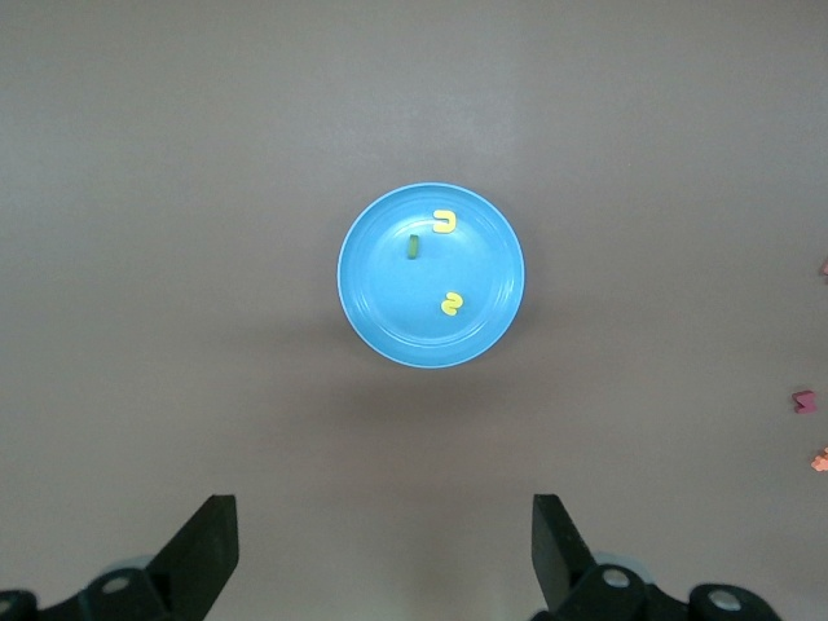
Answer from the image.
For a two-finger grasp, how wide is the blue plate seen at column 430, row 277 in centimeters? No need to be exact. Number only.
20
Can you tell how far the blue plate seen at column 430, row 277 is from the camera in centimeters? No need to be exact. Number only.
55
